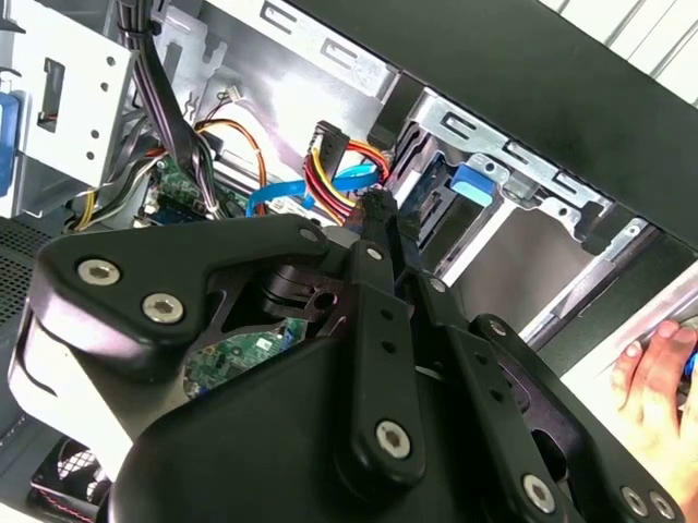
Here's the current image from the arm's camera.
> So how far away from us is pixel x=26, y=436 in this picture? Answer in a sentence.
The depth of pixel x=26, y=436 is 0.348 metres.
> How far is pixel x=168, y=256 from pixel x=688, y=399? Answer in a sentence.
distance from pixel x=168, y=256 to pixel x=688, y=399 is roughly 0.421 metres
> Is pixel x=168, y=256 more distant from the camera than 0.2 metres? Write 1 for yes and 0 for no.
0
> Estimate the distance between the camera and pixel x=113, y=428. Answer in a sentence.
The picture puts pixel x=113, y=428 at a depth of 0.063 metres.
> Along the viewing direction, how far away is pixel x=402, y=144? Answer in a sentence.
The estimated depth of pixel x=402, y=144 from the camera is 0.244 metres.
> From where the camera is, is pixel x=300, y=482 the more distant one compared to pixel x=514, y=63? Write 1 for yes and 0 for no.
0
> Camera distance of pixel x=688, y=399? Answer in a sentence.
Measured from the camera, pixel x=688, y=399 is 0.344 metres away.
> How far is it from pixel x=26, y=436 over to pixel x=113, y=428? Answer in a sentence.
The estimated distance from pixel x=113, y=428 to pixel x=26, y=436 is 0.384 metres.
